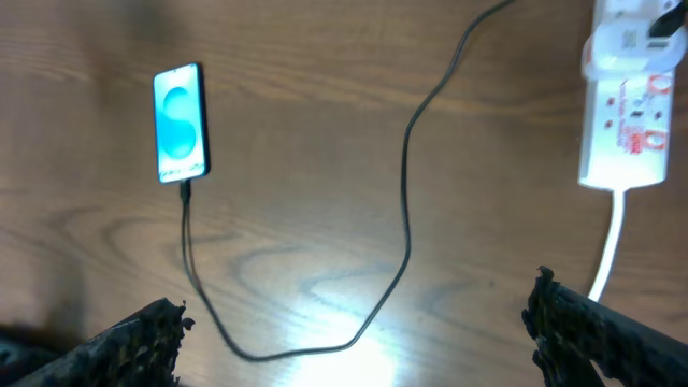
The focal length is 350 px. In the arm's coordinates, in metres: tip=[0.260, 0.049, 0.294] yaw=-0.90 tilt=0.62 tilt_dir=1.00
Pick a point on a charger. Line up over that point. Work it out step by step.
Charger: at (631, 57)
Going straight down, the gripper lands at: (403, 264)
Offset right in the image: about 0.205 m
Offset up in the image: about 0.183 m
Image right, in the arm's axes = (cos(yaw), sin(yaw)) = (cos(-0.90), sin(-0.90)) = (0.622, -0.783)
Image up, in the arm's axes = (-sin(yaw), cos(yaw)) = (0.783, 0.622)
Move = offset right * image right + offset up * image up = 0.205 * (0.622, -0.783) + 0.183 * (0.783, 0.622) = (0.271, -0.047) m
Target = tip + move = (0.260, 0.049) + (0.271, -0.047) = (0.531, 0.002) m
Length of the move = sqrt(0.271^2 + (-0.047)^2) = 0.275 m
Lined up before moving (within 0.02 m)? 0.275 >= 0.02, so no
